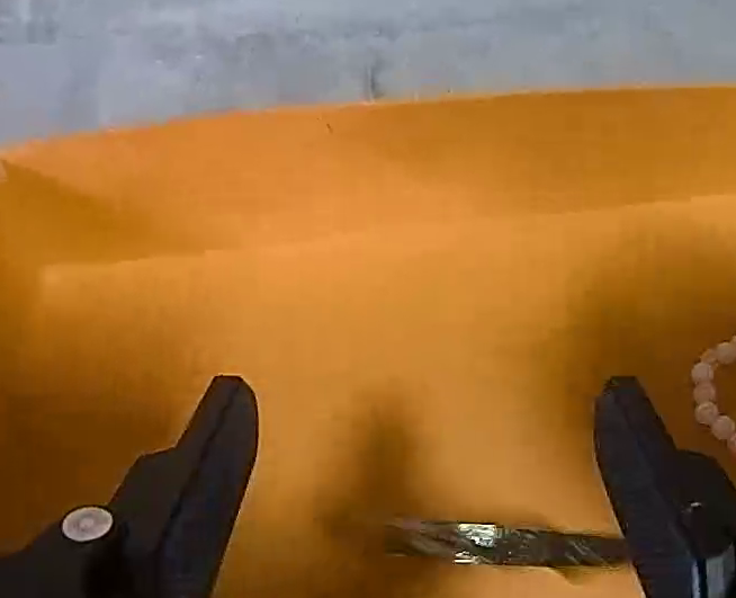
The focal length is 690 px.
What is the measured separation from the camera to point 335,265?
251mm

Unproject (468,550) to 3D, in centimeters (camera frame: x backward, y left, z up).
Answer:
(-18.2, -2.7, -7.1)

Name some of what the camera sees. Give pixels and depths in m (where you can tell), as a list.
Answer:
- orange box (421, 139): 0.226 m
- grey-blue cloth (195, 1): 0.388 m
- dark metal bangle (500, 544)

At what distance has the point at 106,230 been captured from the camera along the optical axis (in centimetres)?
23.7

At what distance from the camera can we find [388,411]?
0.213m

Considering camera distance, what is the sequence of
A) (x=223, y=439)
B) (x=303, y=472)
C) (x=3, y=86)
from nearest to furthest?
(x=223, y=439) < (x=303, y=472) < (x=3, y=86)

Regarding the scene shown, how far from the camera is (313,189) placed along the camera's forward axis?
0.774 feet

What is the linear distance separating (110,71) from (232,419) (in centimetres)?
29.3

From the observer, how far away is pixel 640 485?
91mm

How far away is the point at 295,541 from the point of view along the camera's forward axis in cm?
18.7

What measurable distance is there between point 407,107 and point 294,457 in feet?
0.377

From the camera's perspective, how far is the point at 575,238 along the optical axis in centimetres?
25.7

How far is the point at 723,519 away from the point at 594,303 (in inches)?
6.55

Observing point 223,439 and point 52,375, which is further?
point 52,375

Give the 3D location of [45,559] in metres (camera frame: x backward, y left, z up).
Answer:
(-0.074, 0.040, -0.033)

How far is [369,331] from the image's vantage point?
232mm

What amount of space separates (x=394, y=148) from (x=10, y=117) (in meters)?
0.221

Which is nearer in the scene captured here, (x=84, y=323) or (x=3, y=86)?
(x=84, y=323)
